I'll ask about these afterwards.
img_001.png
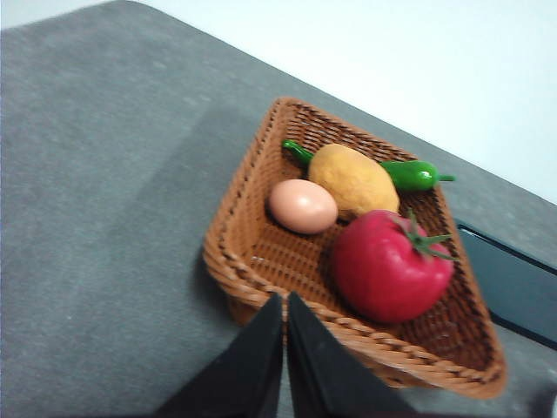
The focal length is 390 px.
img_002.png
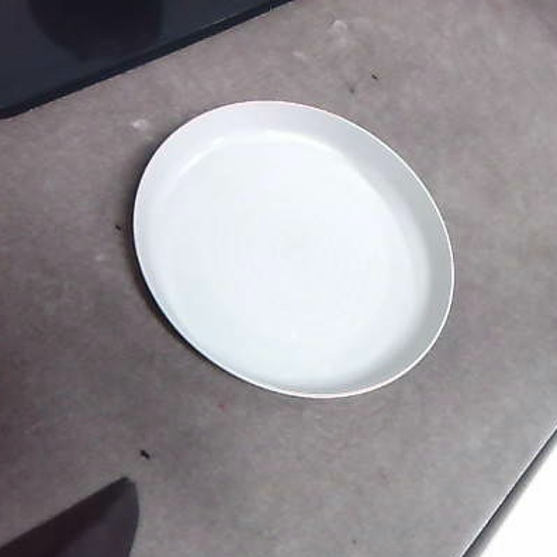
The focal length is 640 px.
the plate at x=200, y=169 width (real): 0.188 m
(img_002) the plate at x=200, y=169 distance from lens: 0.366 m
